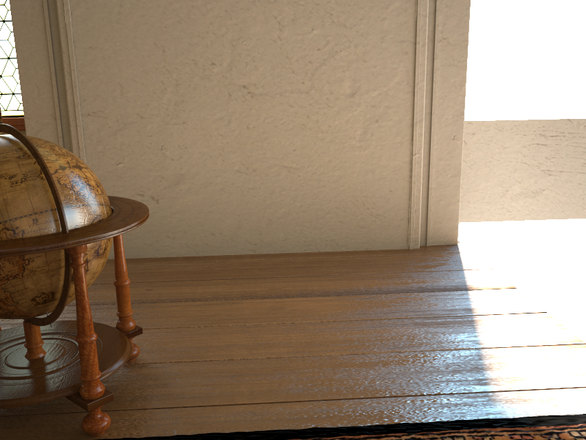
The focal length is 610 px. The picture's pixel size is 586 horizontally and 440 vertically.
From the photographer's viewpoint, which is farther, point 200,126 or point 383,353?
point 200,126

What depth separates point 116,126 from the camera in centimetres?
549

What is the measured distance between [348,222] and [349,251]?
0.94 ft

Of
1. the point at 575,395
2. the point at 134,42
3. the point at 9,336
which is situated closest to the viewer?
the point at 575,395

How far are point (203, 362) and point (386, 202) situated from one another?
2.80 metres

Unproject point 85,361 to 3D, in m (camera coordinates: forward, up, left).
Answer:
(2.78, -0.65, 0.95)

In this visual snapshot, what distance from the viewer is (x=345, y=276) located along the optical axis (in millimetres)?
5122

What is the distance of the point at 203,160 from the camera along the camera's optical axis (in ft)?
18.4

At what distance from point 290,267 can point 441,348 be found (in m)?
1.96

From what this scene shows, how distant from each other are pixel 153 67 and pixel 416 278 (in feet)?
9.57

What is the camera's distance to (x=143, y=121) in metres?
5.49

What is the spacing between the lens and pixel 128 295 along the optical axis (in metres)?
3.56

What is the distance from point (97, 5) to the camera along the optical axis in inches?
207

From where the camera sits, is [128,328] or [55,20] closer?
[128,328]

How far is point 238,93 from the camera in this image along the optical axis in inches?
216

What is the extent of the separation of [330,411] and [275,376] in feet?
1.56

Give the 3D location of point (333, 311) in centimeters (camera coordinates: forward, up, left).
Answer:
(436, -66, -29)

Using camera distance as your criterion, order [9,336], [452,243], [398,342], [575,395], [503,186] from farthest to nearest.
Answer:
[503,186]
[452,243]
[398,342]
[9,336]
[575,395]

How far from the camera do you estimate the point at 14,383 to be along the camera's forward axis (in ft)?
9.50

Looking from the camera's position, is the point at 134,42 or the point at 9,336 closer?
the point at 9,336

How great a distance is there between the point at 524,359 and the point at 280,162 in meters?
2.89

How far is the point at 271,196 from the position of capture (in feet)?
18.8

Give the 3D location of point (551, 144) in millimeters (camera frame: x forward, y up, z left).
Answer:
(6798, 837, -2879)
